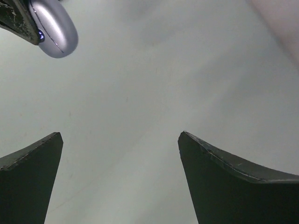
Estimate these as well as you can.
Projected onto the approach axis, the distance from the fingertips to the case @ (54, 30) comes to 11cm.
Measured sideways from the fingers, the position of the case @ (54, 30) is 7cm to the left.
